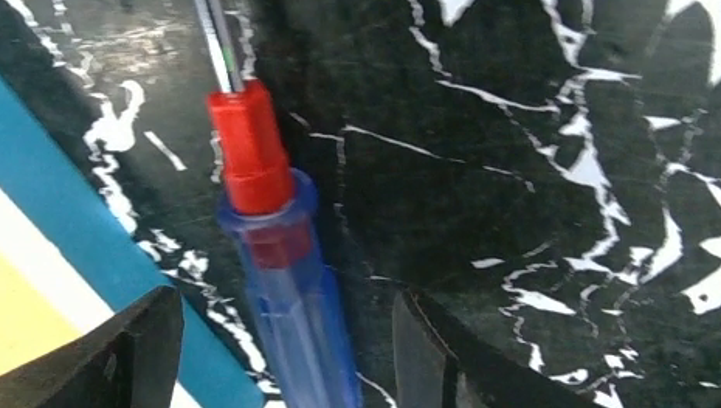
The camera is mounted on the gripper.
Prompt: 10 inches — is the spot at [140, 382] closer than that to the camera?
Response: yep

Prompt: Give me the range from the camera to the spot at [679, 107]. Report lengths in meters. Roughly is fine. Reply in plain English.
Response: Seen from the camera, the spot at [679, 107] lies at a depth of 0.12 meters.

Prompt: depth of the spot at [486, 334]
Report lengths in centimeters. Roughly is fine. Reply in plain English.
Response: The z-distance from the camera to the spot at [486, 334] is 16 centimeters.

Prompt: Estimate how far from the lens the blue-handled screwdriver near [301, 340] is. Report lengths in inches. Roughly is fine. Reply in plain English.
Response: The camera sees the blue-handled screwdriver near [301, 340] at a depth of 6 inches.

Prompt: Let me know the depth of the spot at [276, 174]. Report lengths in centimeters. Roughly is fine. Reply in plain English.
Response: Along the camera's viewing axis, the spot at [276, 174] is 13 centimeters out.

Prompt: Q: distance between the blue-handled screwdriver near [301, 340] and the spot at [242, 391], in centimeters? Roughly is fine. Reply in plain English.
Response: Measured point to point, the blue-handled screwdriver near [301, 340] and the spot at [242, 391] are 5 centimeters apart.

